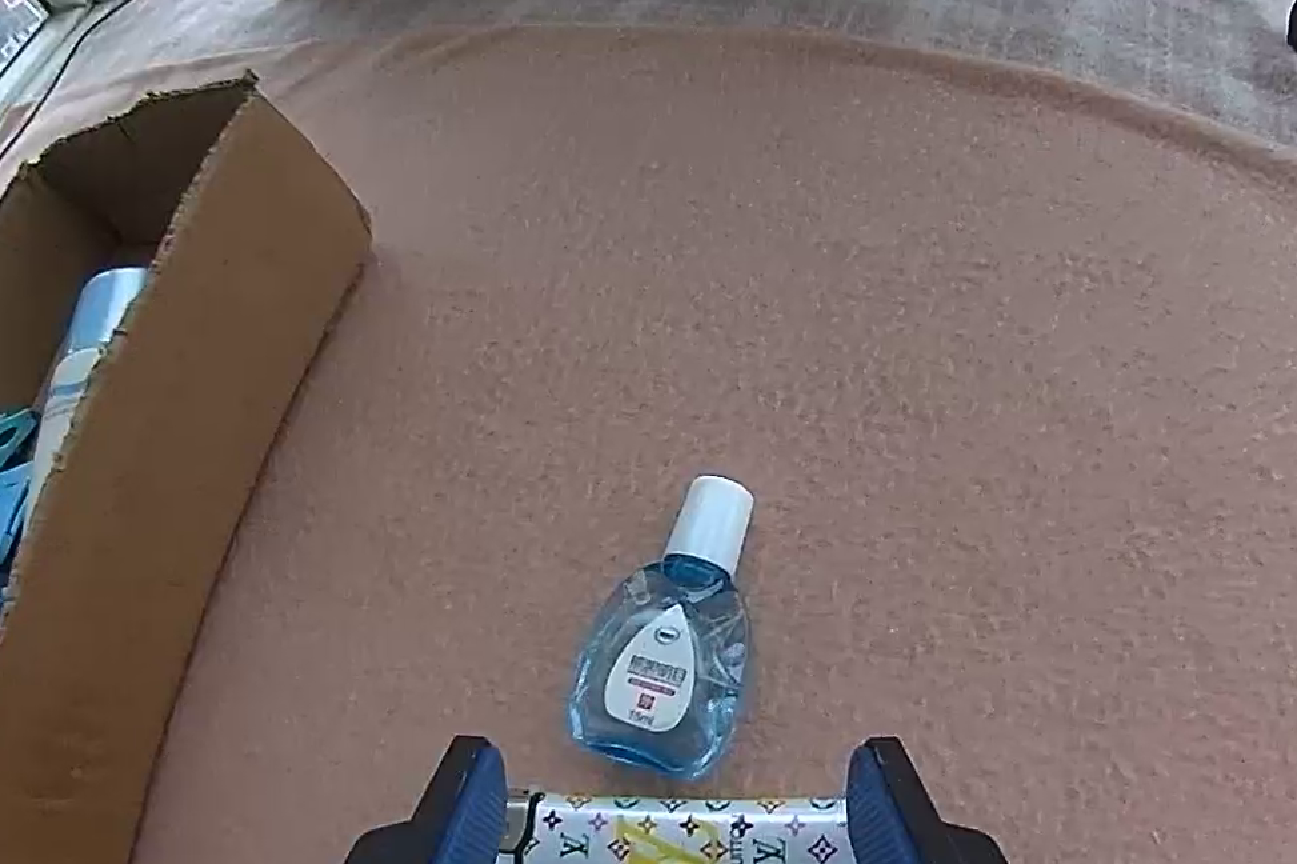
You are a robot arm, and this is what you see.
Q1. To centre the cardboard box at column 199, row 187 in a zoomed-in view, which direction should the image itself be dragged, right or left?
1: left
2: right
A1. 2: right

Q2. If the camera turned away from the cardboard box at column 199, row 187 by mistake, from which edge of the view would the cardboard box at column 199, row 187 leave, right or left?
1: right
2: left
A2. 2: left

